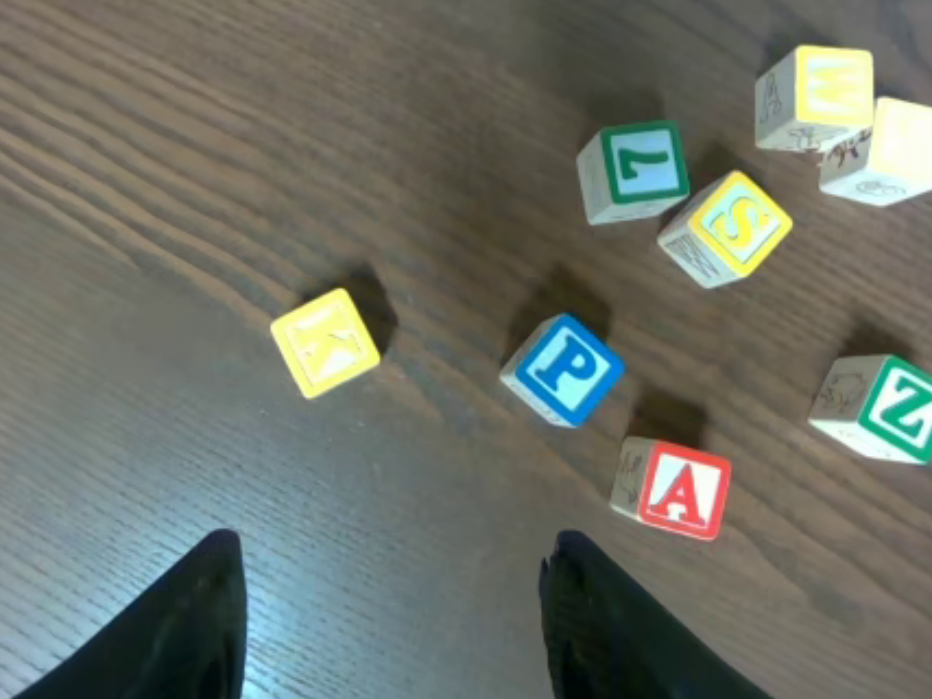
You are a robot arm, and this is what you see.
**Someone named the side of the blue-lettered cube @ [566, 368] that the yellow cube @ [328, 350] is on and got it right. Which side did they name, right or left?**
left

**Suppose a coordinate system puts the blue-lettered cube @ [566, 368] at a lower x than the yellow cube @ [328, 350]. Toward which image side, left or right, does x increase?**
left

